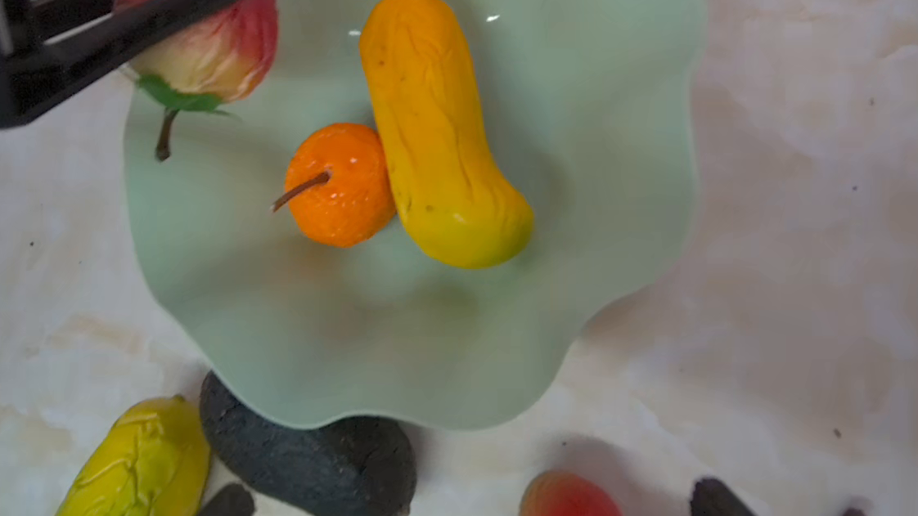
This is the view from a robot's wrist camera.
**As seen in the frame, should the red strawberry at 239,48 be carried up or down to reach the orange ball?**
down

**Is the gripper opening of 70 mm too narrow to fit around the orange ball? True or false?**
false

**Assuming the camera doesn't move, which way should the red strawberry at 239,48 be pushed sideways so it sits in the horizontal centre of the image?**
right

